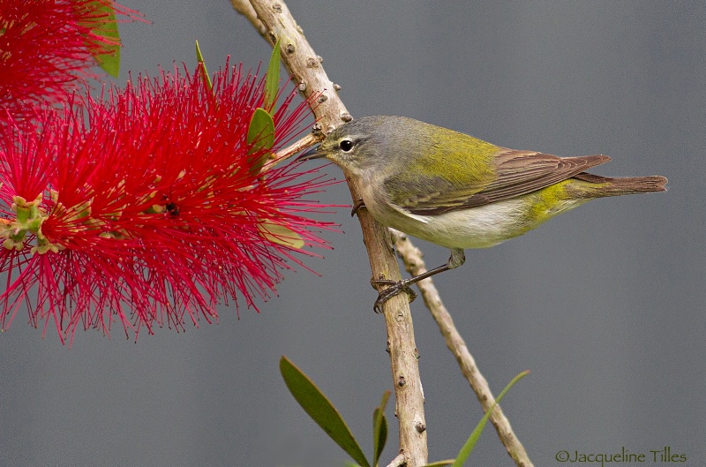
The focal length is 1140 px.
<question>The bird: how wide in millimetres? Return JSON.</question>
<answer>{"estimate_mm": 42}</answer>
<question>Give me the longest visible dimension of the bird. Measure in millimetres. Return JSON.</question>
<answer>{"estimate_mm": 115}</answer>
